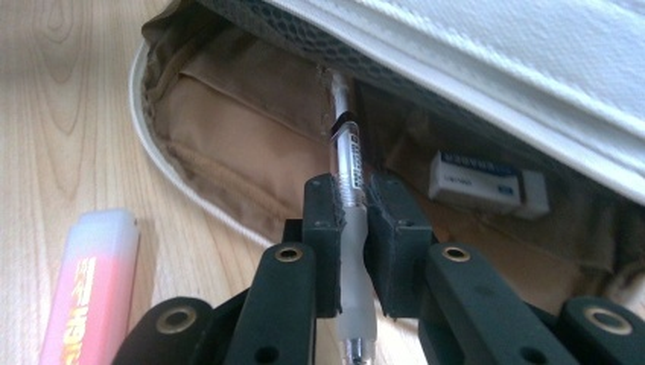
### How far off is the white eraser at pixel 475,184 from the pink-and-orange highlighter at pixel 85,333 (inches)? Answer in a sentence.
The white eraser at pixel 475,184 lies at a distance from the pink-and-orange highlighter at pixel 85,333 of about 6 inches.

